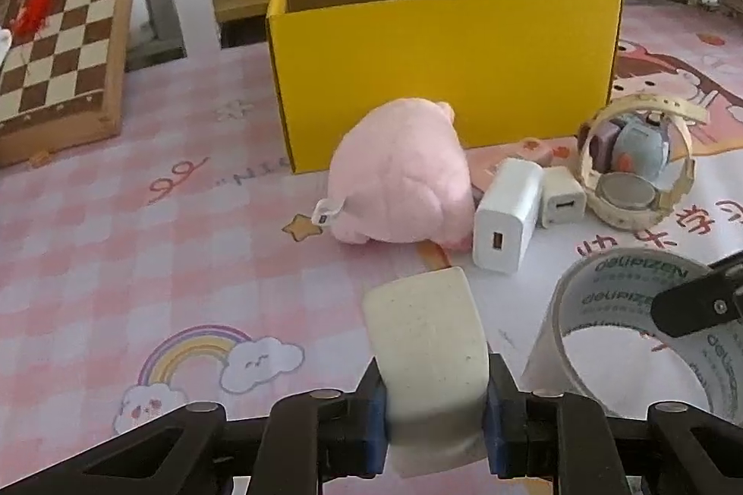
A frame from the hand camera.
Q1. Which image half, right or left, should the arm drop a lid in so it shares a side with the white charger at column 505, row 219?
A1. right

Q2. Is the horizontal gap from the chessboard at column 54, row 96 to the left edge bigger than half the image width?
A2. no

